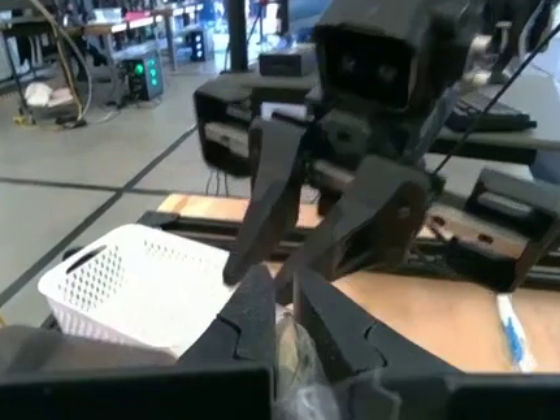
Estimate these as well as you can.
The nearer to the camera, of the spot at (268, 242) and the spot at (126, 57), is the spot at (268, 242).
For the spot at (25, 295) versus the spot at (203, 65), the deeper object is the spot at (203, 65).
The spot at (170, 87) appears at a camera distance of 4.81 metres.
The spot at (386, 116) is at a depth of 0.20 metres.
